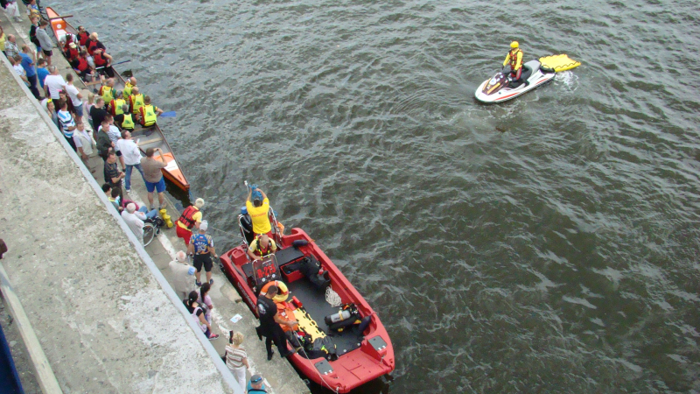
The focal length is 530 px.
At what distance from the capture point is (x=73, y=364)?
24.0 feet

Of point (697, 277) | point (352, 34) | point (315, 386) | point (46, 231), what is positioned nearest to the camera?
point (46, 231)

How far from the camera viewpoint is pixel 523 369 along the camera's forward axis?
11.4m

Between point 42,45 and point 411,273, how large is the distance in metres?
15.7

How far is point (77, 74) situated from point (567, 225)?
17.2 meters

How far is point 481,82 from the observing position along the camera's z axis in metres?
20.0

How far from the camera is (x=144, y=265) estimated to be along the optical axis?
8.95m

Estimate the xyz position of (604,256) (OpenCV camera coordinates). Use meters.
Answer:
(6.70, 1.58, 13.84)

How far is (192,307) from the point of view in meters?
9.94

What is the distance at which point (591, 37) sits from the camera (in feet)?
73.0

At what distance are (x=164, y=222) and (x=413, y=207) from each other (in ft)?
22.4

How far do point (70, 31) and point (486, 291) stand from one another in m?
19.5

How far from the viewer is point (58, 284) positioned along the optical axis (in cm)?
838

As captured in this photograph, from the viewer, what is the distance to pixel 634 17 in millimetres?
23344

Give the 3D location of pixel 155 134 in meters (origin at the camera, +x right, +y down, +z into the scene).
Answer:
(-6.20, -1.99, 16.72)

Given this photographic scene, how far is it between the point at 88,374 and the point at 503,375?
8126mm

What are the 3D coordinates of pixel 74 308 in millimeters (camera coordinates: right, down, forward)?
(-4228, 1714, 8070)

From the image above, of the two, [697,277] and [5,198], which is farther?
[697,277]

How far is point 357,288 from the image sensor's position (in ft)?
43.4

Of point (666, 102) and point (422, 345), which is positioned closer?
point (422, 345)

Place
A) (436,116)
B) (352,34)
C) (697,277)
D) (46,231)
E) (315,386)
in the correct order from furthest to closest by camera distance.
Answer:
(352,34), (436,116), (697,277), (315,386), (46,231)

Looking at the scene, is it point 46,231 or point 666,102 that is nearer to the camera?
point 46,231

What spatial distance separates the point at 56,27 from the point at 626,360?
2314 centimetres
